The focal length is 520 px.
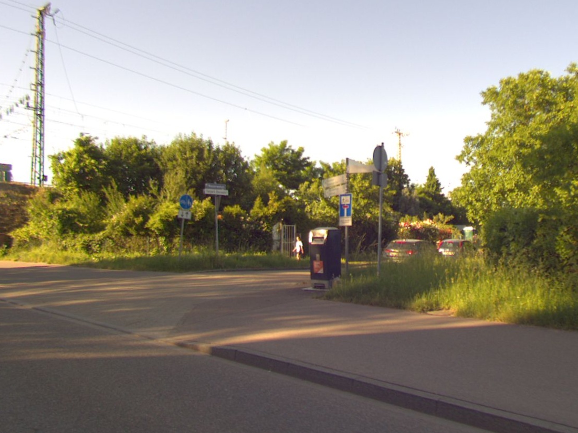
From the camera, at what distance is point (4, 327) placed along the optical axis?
33.4 feet

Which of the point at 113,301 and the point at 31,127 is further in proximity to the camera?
the point at 31,127

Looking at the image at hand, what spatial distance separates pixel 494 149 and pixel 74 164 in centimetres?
3208

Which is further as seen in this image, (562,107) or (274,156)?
(274,156)

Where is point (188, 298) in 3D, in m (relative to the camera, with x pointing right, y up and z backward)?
(-2.48, -2.00, -13.59)

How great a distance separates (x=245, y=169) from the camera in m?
47.3

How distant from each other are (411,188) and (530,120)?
42.9m

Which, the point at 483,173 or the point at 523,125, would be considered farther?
the point at 483,173

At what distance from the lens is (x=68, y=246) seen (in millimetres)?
32803

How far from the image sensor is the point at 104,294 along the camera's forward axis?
1515cm

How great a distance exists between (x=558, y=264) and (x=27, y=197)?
43.8 m

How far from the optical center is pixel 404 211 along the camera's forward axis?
2633 inches

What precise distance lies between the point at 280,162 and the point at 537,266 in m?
49.2

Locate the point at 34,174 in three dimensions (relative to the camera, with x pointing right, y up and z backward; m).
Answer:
(-22.19, 3.60, -49.34)

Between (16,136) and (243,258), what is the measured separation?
4090cm

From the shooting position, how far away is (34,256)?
35.1m

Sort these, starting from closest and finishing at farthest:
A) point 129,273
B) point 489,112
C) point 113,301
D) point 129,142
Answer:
point 113,301 < point 129,273 < point 489,112 < point 129,142

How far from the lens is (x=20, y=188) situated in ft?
150

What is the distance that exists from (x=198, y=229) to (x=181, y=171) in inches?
550

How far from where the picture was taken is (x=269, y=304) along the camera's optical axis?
11.8 metres

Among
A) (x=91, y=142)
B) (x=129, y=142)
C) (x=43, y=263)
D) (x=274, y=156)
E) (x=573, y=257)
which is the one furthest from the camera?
(x=274, y=156)

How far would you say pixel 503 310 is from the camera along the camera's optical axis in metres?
8.49

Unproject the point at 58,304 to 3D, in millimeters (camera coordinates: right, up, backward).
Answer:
(-5522, -2075, -13446)
